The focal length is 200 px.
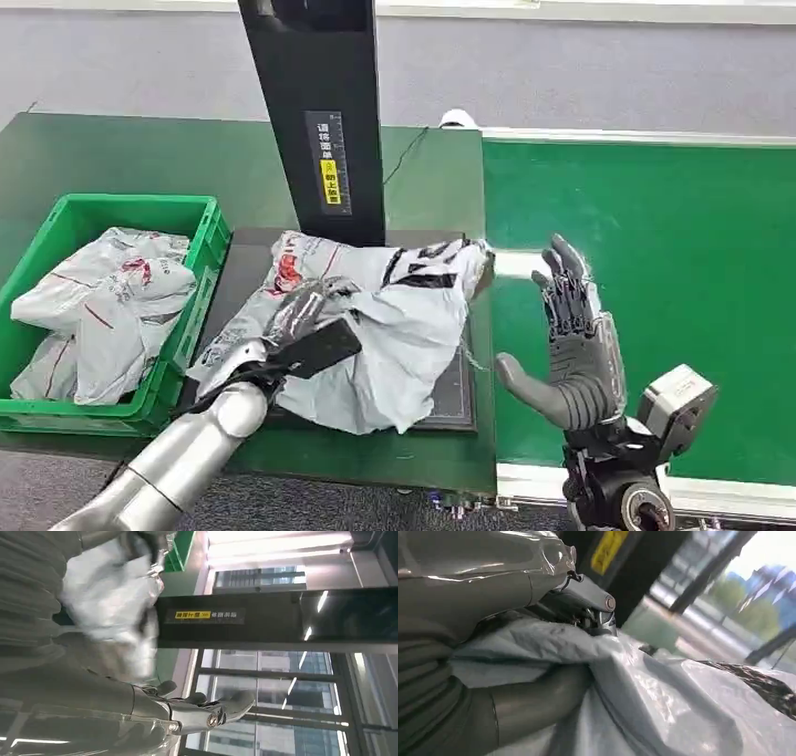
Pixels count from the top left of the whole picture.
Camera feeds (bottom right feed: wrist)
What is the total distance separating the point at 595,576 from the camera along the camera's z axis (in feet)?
0.660

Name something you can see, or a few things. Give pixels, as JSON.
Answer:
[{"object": "parcel", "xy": [660, 695]}]
